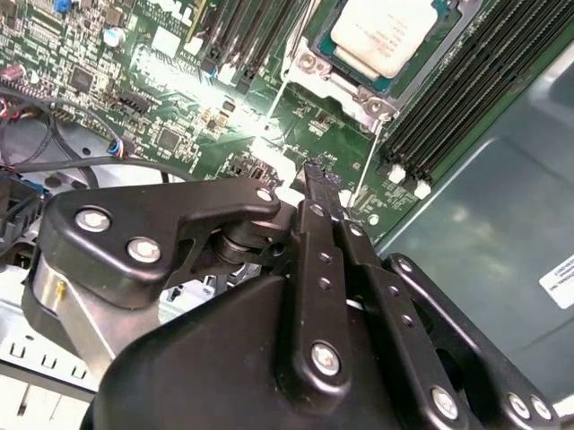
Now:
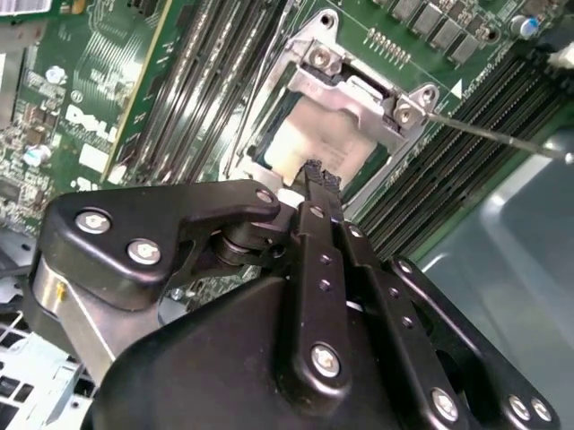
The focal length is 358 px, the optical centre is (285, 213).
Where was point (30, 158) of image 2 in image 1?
[110, 37]
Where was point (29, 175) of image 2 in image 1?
[102, 62]
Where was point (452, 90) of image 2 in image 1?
out of view
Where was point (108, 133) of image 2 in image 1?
[182, 13]
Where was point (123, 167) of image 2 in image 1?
[200, 41]
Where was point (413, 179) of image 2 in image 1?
[467, 58]
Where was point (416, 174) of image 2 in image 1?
[471, 52]
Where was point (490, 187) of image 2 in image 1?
[538, 69]
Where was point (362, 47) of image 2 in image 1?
out of view
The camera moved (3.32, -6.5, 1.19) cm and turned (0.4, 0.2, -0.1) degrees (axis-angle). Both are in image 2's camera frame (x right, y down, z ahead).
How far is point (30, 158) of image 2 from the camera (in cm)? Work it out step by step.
Match in image 1: (110, 37)
Lens distortion: small
Without the rotation = (110, 37) rotated by (-0.4, -0.2, 0.1) degrees = (109, 39)
Disparity in y = 39 - 158 = -119 px
Pixels from centre = 39 - 213 = -174 px
Depth = (focal length · move down - pixels from centre · move ahead) / disparity = (358 · (-6.5) - (-174) · 1.19) / (-119) = (-2327 - (-207.06)) / (-119) = -2119.94 / (-119) = 17.8 cm
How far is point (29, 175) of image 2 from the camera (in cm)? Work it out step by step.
Match in image 1: (102, 62)
Lens distortion: small
Without the rotation = (102, 62) rotated by (-0.4, -0.2, 0.1) degrees = (101, 64)
Disparity in y = 64 - 175 = -111 px
Pixels from centre = 64 - 213 = -149 px
Depth = (focal length · move down - pixels from centre · move ahead) / disparity = (358 · (-6.5) - (-149) · 1.19) / (-111) = (-2327 - (-177.31)) / (-111) = -2149.69 / (-111) = 19.4 cm
